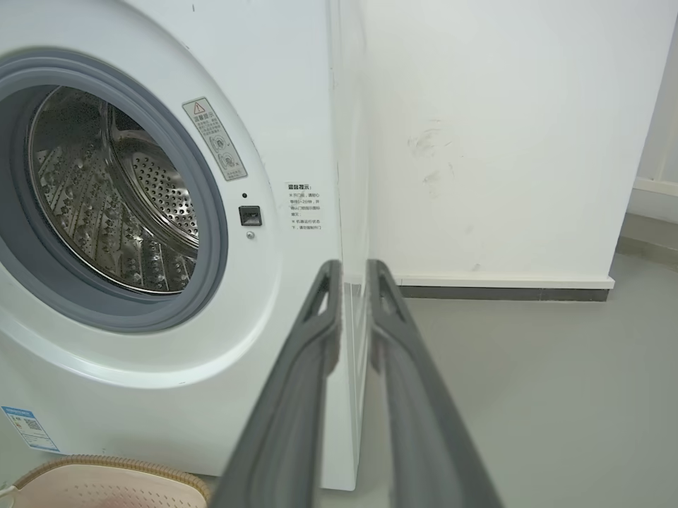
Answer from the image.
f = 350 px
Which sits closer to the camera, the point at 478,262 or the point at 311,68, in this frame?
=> Pretty sure it's the point at 311,68.
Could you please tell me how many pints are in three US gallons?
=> There are 24 US pints in three US gallons.
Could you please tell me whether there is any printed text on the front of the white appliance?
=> Yes, there is.
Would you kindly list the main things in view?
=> Washing machine, pink basket, gripper fingers, white wall, grey floor
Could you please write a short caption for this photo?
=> Gripper facing an open front-loading washing machine
